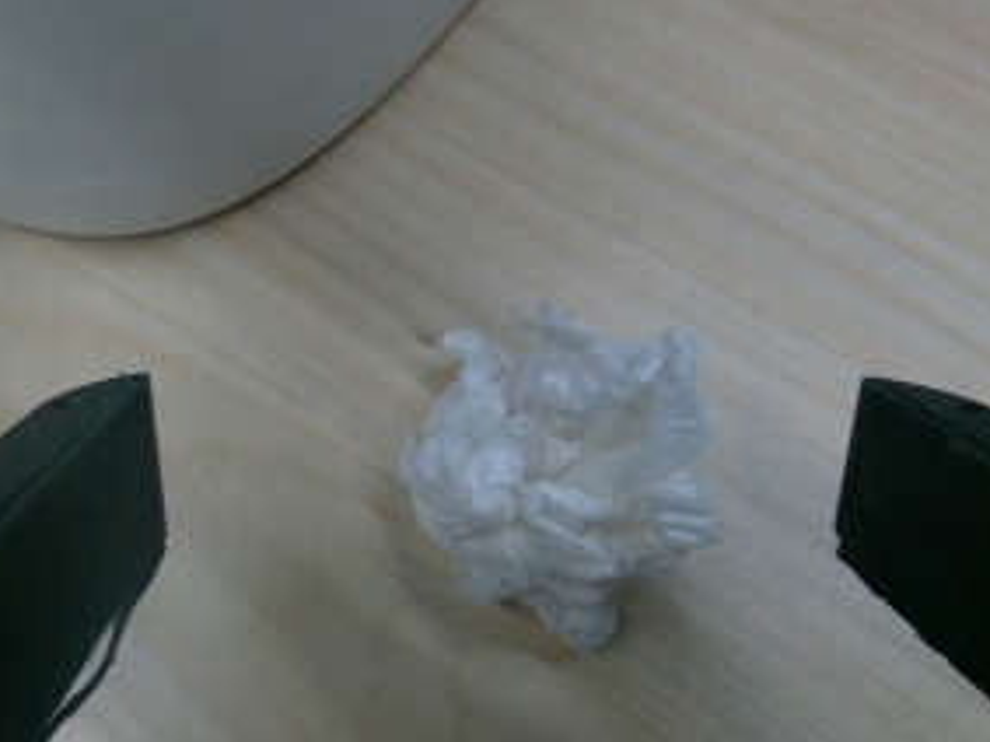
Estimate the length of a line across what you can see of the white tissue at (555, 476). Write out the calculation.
True span ≈ 4.0 cm
Edge pixels: (413, 491), (684, 464)
Span in pixels = sqrt((684 - 413)^2 + (491 - 464)^2) = 272 px
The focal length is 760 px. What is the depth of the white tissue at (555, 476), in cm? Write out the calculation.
Depth = focal length * true span / span in pixels = 760 * 4.0 / 272 = 11.2 cm
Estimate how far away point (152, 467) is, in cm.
8.3
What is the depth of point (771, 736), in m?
0.115
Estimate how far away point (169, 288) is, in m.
0.141
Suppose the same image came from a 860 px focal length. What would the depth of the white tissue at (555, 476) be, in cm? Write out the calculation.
Depth = focal length * true span / span in pixels = 860 * 4.0 / 272 = 12.6 cm
